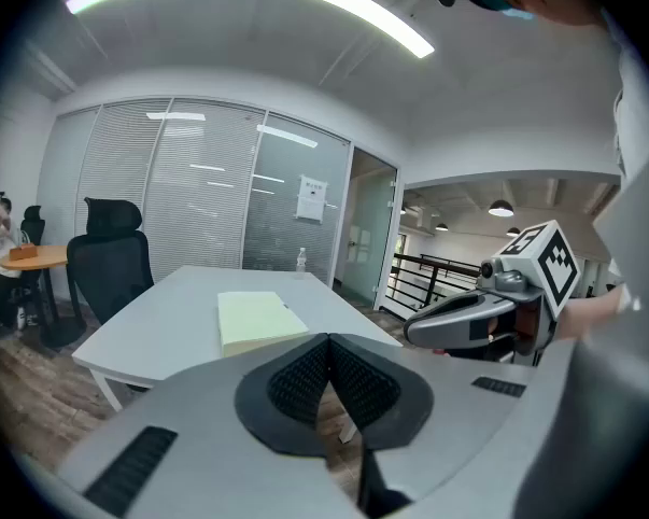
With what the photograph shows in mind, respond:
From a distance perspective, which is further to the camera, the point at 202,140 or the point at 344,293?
the point at 344,293

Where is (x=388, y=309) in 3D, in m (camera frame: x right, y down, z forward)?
(1.006, 0.804, 2.427)

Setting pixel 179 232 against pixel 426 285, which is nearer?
pixel 179 232

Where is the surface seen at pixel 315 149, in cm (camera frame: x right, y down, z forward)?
(-10.6, -127.1, 164.7)

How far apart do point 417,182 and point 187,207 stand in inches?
116.13

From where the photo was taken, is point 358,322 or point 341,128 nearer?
point 358,322

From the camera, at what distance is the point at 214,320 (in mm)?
481

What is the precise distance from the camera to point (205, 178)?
4.123 feet

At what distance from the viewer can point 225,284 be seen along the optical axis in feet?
2.657

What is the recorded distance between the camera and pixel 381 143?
1.994 metres

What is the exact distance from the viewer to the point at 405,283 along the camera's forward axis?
8.369 ft

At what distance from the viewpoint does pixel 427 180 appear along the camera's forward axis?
1.983 m

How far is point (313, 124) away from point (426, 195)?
7.298ft

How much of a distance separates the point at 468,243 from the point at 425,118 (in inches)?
90.22

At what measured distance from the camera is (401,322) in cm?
211.7

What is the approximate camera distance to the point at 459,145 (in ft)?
4.988

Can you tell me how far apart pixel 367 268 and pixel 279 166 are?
192.2 centimetres

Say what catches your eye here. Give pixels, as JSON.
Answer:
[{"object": "glass partition", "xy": [272, 226]}]
